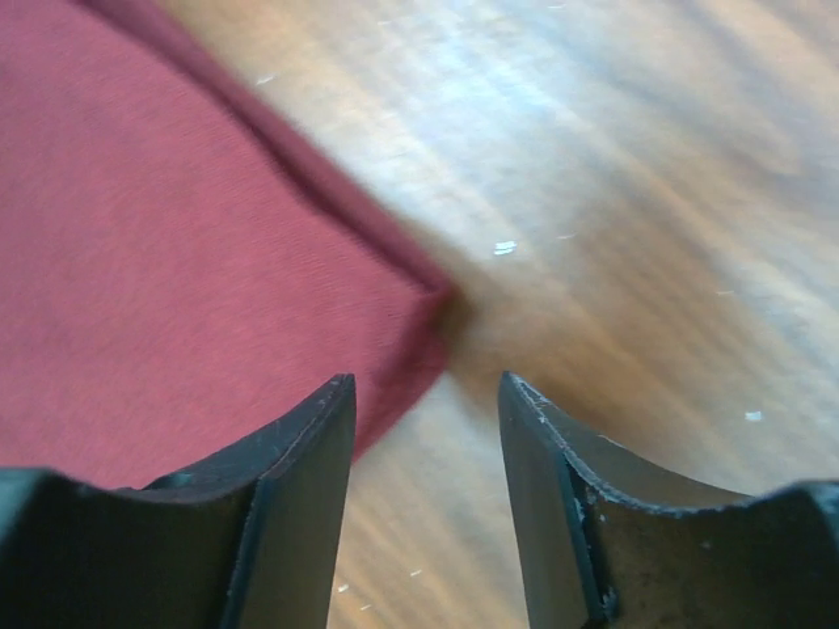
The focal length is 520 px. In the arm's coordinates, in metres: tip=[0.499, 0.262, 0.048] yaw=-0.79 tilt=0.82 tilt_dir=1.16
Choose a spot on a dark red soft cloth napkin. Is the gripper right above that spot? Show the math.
Dark red soft cloth napkin: pixel (197, 269)
Going straight down, the gripper lands at: (461, 362)
Offset right in the image: about -0.120 m
Offset up in the image: about 0.031 m
Image right, in the arm's axes = (cos(yaw), sin(yaw)) = (cos(-0.79), sin(-0.79)) = (0.704, -0.710)
Image up, in the arm's axes = (-sin(yaw), cos(yaw)) = (0.710, 0.704)
Move = offset right * image right + offset up * image up = -0.120 * (0.704, -0.710) + 0.031 * (0.710, 0.704) = (-0.062, 0.107) m
Target = tip + move = (0.499, 0.262) + (-0.062, 0.107) = (0.437, 0.369) m
Distance to move = sqrt((-0.062)^2 + 0.107^2) = 0.124 m
Lined up (within 0.02 m)? 0.124 >= 0.02, so no
